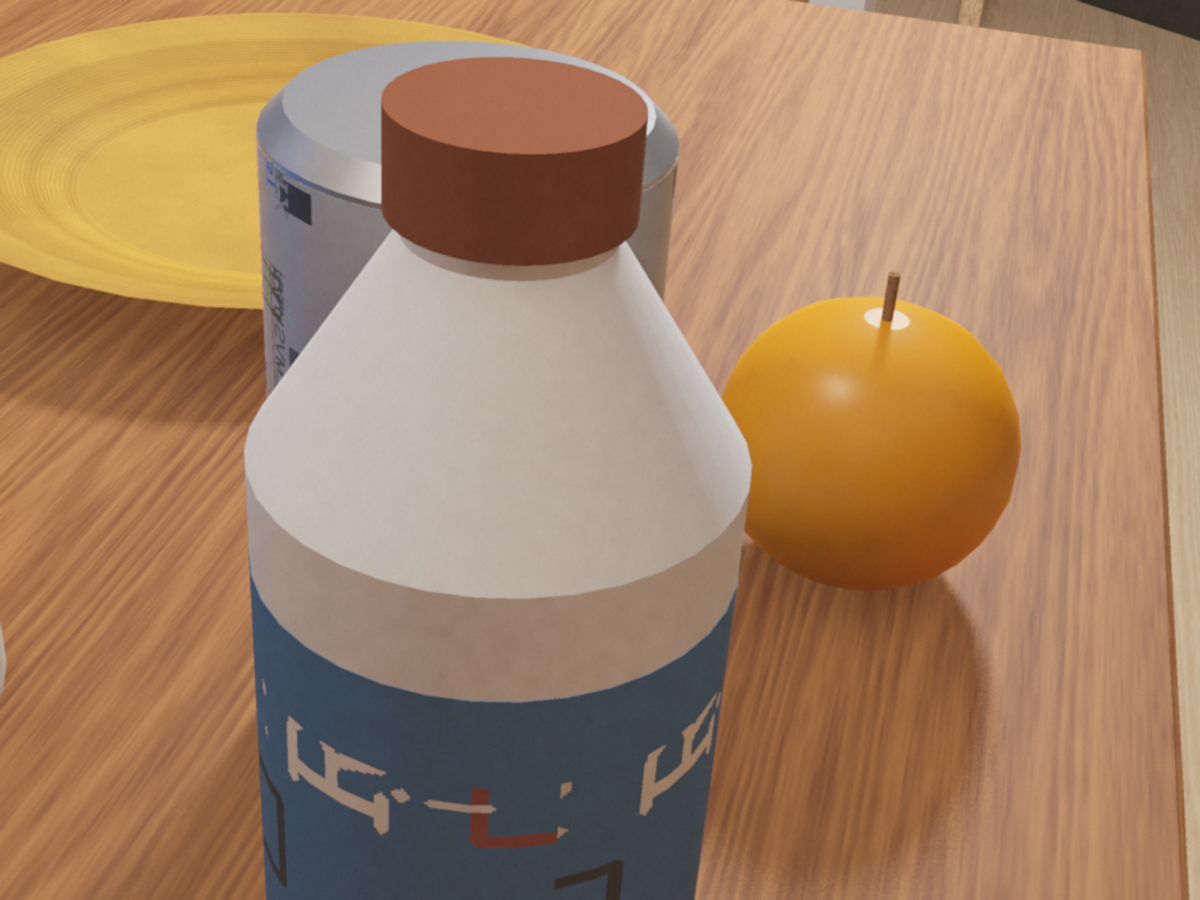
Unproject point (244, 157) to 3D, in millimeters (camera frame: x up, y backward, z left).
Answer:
(92, -541, 112)

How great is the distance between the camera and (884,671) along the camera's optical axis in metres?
0.350

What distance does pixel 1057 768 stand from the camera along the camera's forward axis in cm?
32.8

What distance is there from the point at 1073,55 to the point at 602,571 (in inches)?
22.22

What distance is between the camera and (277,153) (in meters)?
0.255

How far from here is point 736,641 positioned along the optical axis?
0.355 meters

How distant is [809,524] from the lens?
34.5cm

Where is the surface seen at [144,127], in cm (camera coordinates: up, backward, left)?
(10.4, -55.6, 14.7)

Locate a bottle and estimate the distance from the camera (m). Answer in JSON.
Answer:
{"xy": [494, 525], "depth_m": 0.190}

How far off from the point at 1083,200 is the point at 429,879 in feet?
1.376

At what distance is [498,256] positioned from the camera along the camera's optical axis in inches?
7.34

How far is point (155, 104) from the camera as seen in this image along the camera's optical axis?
0.567 metres

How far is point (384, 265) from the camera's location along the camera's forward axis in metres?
0.198

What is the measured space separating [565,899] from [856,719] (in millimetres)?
131

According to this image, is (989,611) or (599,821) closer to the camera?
(599,821)

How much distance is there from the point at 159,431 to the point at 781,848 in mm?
187

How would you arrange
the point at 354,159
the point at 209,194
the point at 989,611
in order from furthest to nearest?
the point at 209,194
the point at 989,611
the point at 354,159

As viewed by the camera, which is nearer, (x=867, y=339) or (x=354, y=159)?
(x=354, y=159)
